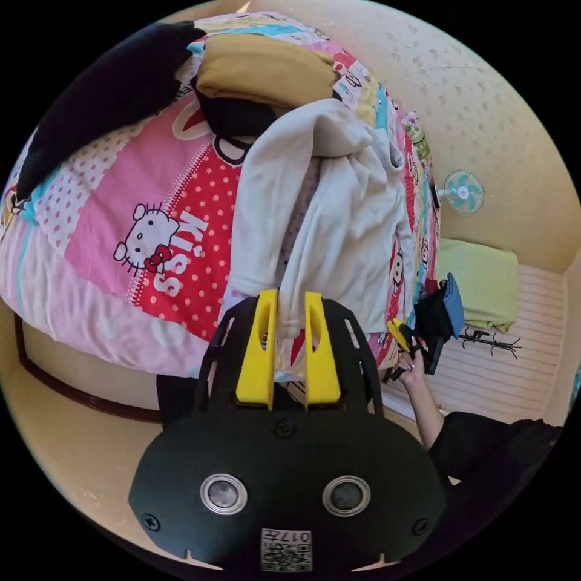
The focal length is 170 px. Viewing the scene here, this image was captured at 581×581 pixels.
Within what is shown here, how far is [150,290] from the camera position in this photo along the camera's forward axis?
0.542 feet

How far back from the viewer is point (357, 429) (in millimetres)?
45

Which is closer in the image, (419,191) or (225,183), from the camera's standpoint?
(225,183)

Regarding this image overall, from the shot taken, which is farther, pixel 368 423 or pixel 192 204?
pixel 192 204

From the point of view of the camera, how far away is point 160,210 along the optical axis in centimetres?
16.7

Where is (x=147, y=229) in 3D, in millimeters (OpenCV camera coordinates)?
(-187, -87, 162)

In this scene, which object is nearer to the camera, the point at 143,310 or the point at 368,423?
the point at 368,423

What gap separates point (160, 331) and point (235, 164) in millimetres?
270

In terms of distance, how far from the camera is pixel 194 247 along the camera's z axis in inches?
7.99

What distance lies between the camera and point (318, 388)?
65mm

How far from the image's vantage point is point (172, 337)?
0.20m

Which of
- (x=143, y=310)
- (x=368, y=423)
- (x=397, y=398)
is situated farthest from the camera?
(x=397, y=398)

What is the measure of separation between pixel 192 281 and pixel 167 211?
10.3 cm

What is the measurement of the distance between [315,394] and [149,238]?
9.70 inches

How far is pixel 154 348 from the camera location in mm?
185

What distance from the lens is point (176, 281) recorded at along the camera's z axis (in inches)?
7.51

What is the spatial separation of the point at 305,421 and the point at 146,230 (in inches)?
10.08

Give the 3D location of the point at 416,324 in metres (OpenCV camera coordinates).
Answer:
(0.787, 0.180, 0.906)

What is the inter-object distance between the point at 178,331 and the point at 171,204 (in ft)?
0.56

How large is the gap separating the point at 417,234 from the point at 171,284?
109.1 centimetres

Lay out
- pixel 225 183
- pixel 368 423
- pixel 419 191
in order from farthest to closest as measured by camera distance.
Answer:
1. pixel 419 191
2. pixel 225 183
3. pixel 368 423

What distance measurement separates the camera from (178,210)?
0.598 feet

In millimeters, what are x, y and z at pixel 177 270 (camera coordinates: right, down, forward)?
(-149, -34, 192)
